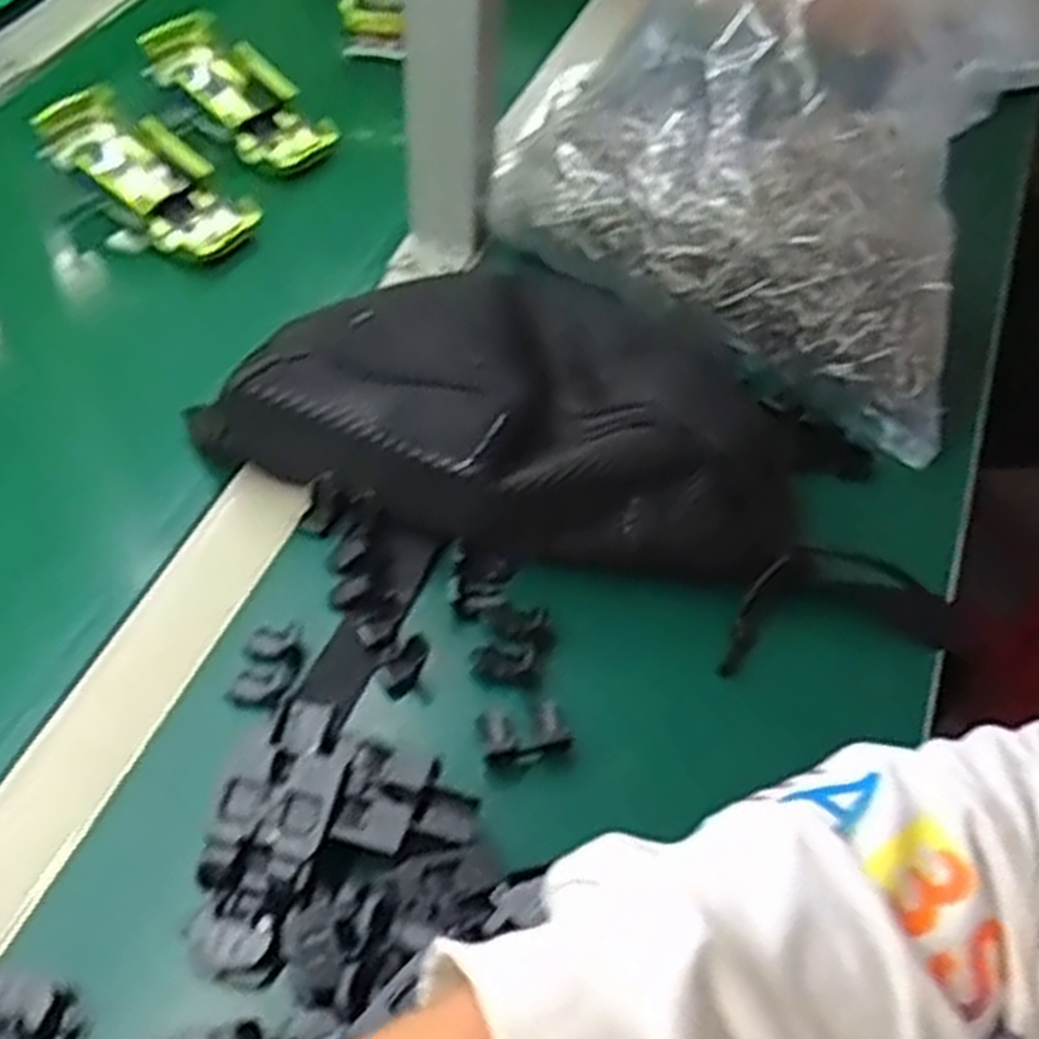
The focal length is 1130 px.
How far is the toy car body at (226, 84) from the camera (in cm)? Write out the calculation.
Endpoints: (160, 24), (311, 168)
True size ≈ 13.4 cm
Size in the image = √((311 − 160)² + (168 − 24)²) = 209 px
Distance from the camera = focal length × true size / size in the image = 1130 × 13.4 / 209 = 72.4 cm
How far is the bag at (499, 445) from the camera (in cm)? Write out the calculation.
Endpoints: (230, 372), (811, 567)
True size ≈ 29.7 cm
Size in the image = √((811 − 230)² + (567 − 372)²) = 613 px
Distance from the camera = focal length × true size / size in the image = 1130 × 29.7 / 613 = 54.7 cm
